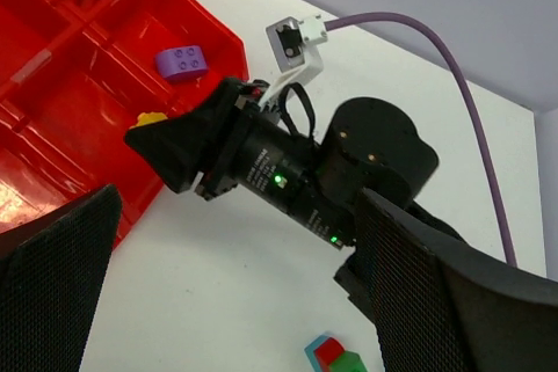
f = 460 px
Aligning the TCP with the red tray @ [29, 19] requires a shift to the left.
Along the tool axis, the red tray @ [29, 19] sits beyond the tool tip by 12.8 inches.
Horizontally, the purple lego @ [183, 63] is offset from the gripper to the left.
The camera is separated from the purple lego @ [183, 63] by 21.4 inches.
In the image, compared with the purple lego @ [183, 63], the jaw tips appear lower.
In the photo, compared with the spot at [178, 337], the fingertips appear higher.
